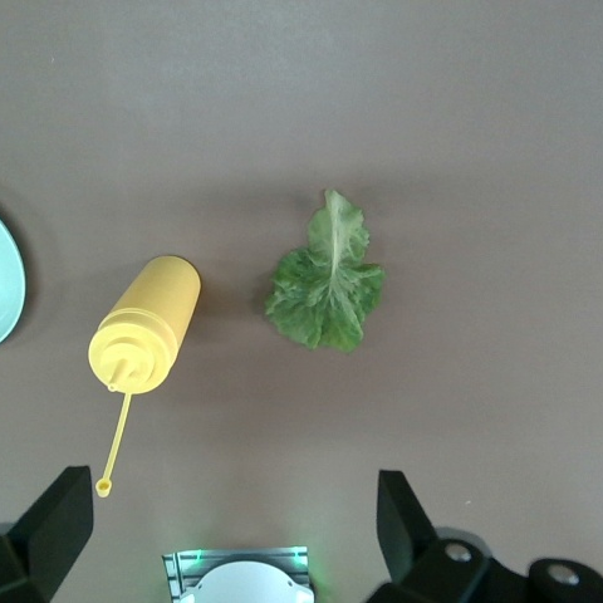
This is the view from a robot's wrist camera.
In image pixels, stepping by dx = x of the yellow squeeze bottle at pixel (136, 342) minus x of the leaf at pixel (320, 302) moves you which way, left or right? left
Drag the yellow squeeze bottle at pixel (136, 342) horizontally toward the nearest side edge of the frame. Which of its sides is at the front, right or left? left
